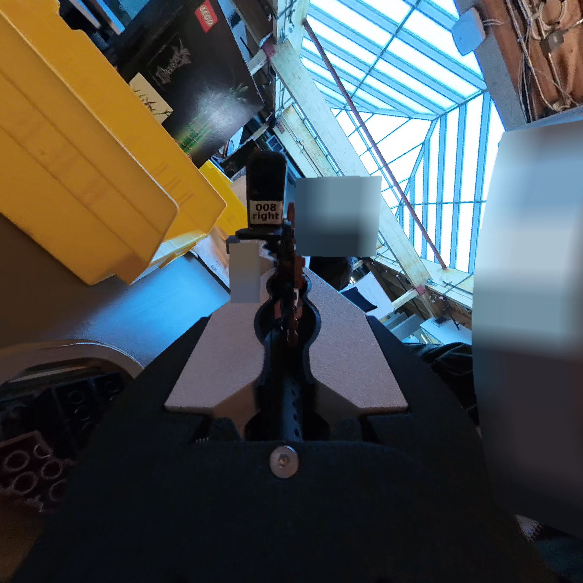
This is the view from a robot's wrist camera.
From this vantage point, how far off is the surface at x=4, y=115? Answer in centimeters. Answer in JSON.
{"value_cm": 15}
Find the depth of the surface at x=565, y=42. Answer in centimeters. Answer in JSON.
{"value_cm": 183}
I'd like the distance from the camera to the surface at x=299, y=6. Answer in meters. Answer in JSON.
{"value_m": 4.33}
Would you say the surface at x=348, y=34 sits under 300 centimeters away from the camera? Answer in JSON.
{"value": false}
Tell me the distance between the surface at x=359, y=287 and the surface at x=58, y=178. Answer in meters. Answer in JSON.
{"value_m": 3.79}
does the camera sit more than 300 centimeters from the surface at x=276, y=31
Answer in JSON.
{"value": true}
